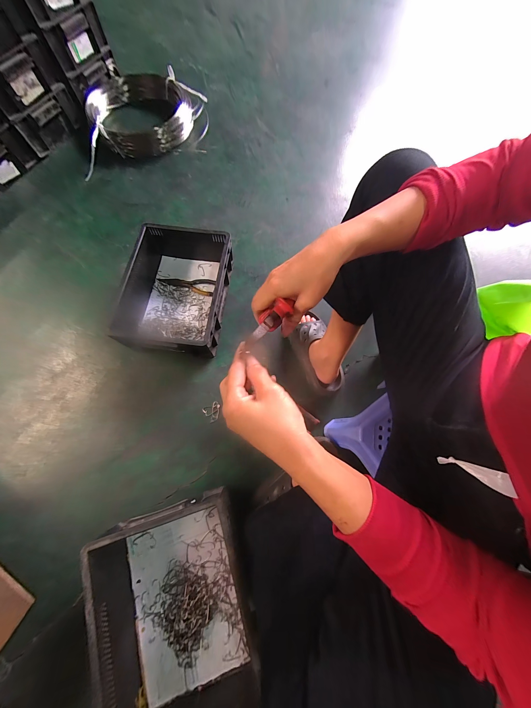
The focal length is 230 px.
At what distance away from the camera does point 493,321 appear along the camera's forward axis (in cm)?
37.5

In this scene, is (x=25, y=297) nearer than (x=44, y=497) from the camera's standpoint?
No

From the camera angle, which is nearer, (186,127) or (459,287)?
(459,287)

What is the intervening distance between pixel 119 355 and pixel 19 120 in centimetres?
88.4

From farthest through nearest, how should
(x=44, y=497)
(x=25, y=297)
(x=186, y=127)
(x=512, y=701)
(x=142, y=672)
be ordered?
(x=186, y=127) > (x=25, y=297) > (x=44, y=497) > (x=142, y=672) > (x=512, y=701)

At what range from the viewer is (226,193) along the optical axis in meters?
0.83

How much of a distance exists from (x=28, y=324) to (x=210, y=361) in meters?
0.54

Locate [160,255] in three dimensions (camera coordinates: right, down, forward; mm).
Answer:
(-329, -309, 733)

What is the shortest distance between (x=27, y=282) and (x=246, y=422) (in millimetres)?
908

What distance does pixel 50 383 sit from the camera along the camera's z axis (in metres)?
0.62

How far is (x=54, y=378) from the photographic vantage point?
24.43 inches

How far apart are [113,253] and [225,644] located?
3.362ft

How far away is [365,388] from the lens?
0.63 metres

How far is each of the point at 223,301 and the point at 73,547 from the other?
670 mm

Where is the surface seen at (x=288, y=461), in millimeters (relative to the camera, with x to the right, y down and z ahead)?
(19, 91, 197)

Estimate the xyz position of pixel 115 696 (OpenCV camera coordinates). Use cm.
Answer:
(-23.9, 54.7, 37.5)

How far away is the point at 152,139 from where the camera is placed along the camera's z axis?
0.87 metres

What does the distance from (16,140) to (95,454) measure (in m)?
1.08

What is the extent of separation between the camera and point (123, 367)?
0.62 metres

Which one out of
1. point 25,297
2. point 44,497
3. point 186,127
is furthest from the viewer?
point 186,127

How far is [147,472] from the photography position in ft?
1.80

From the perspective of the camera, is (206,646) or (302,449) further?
(206,646)

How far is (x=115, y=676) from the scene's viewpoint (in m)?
0.39
